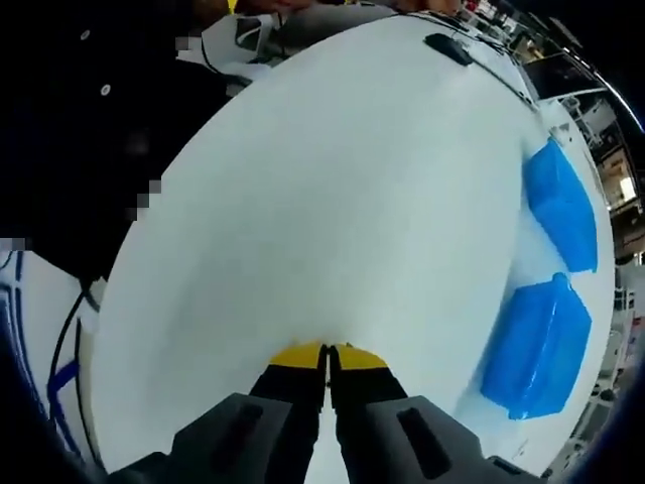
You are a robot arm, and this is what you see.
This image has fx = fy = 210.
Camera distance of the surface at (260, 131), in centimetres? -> 15.7 centimetres
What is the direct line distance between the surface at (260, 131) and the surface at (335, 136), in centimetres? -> 6.3 centimetres
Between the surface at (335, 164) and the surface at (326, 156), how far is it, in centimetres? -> 1.0 centimetres
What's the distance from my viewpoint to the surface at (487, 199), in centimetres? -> 15.5 centimetres
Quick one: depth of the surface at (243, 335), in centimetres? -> 12.6 centimetres
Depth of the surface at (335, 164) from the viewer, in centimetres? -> 15.2 centimetres
